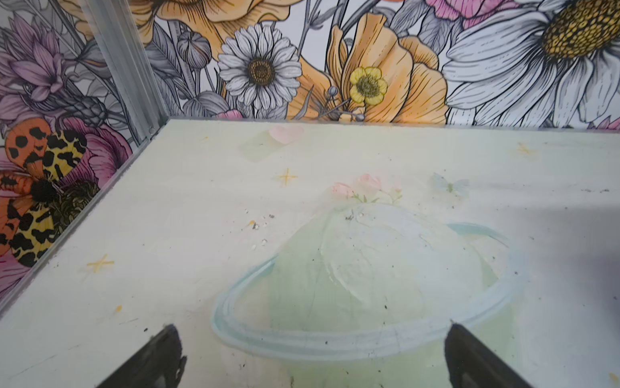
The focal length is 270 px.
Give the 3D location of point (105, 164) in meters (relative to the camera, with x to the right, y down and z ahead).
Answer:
(-0.296, -0.041, 0.397)

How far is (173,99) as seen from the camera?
468 mm

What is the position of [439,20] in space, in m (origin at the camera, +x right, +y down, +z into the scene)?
(0.177, -0.222, 0.361)

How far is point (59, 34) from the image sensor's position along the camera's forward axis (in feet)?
1.042

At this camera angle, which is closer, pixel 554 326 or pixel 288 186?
pixel 554 326

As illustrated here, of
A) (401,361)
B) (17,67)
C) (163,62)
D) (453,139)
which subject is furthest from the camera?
(163,62)

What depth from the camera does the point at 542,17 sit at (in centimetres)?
34.7

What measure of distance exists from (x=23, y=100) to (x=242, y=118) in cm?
26.7

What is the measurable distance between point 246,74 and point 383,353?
1.312ft

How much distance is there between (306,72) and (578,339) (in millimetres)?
412

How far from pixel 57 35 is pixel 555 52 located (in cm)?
64.3

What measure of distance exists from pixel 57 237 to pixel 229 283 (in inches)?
9.97

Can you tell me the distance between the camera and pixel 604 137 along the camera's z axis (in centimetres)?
38.7

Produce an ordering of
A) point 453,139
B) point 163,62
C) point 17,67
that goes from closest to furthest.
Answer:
point 17,67
point 453,139
point 163,62

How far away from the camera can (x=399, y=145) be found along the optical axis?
38.0cm

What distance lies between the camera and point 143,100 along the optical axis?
17.39 inches

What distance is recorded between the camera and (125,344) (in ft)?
0.677

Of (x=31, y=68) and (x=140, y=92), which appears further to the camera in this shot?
(x=140, y=92)

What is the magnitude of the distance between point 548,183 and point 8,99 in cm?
59.4

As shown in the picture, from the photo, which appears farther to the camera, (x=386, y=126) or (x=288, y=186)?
(x=386, y=126)

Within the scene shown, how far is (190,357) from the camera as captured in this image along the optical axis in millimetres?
199

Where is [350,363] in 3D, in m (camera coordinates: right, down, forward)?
(0.029, 0.112, 0.192)

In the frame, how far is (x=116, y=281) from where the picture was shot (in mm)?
243
